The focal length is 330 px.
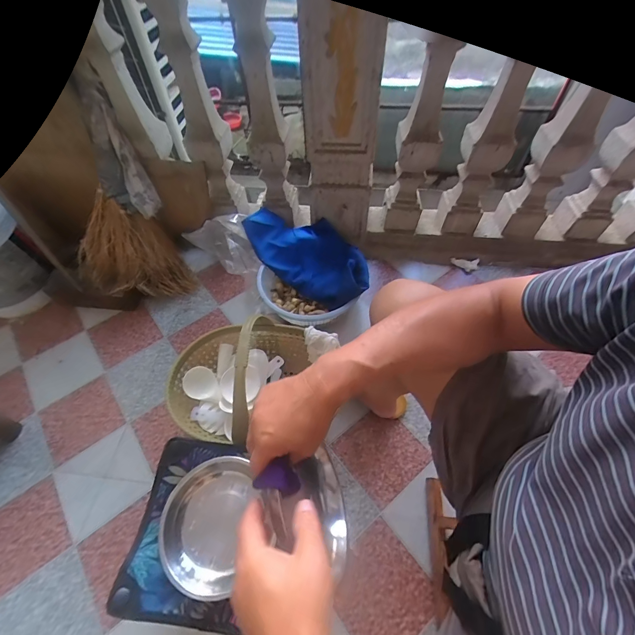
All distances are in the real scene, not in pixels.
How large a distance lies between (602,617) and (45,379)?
121.2cm

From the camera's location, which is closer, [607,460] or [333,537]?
[607,460]

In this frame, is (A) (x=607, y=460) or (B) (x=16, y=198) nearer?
(A) (x=607, y=460)

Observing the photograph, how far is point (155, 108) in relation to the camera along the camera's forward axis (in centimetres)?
102.5

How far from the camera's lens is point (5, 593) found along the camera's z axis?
667mm

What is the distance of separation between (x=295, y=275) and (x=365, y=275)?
225mm

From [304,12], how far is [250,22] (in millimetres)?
147

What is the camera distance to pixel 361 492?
76.1 centimetres

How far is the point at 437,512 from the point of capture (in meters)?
0.711

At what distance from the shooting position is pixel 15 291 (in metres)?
1.011

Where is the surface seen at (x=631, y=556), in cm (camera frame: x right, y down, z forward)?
(20.8, 15.8, 21.6)

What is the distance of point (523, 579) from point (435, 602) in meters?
0.505

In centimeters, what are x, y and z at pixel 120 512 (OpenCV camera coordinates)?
(-44.9, 44.3, 74.5)

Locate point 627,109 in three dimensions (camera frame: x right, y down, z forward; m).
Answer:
(0.713, -0.480, 0.754)

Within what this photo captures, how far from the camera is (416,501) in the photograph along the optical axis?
2.429ft

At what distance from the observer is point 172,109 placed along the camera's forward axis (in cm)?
107.1

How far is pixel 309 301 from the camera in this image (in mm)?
1026

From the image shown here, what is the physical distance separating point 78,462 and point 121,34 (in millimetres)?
1114

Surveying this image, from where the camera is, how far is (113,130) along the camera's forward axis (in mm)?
946

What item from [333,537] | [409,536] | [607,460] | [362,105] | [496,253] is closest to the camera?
[607,460]

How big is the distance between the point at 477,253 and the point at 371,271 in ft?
1.163

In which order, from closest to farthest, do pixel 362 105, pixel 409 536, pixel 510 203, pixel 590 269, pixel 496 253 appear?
pixel 590 269 → pixel 409 536 → pixel 362 105 → pixel 510 203 → pixel 496 253

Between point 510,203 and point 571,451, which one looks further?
point 510,203
